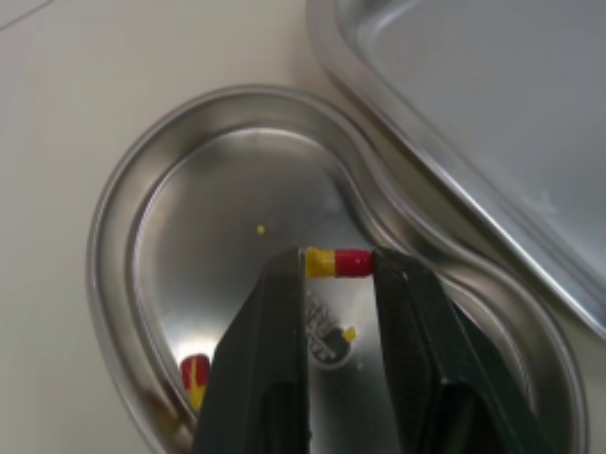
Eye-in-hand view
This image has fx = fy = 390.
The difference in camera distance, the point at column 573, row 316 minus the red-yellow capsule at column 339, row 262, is 2.9 centimeters.
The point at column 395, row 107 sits 16.1 centimeters from the camera.
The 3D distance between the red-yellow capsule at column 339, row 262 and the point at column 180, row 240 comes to 8.2 centimeters.
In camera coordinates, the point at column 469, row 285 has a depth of 13.3 centimeters.
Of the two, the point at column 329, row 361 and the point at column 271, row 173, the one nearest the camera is the point at column 329, row 361.
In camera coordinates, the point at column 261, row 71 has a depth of 17.8 centimeters.
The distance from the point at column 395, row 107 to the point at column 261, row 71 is 6.3 centimeters.
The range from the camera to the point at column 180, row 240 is 15.6 centimeters.
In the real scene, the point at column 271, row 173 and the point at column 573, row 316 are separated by 11.9 centimeters, point to point.
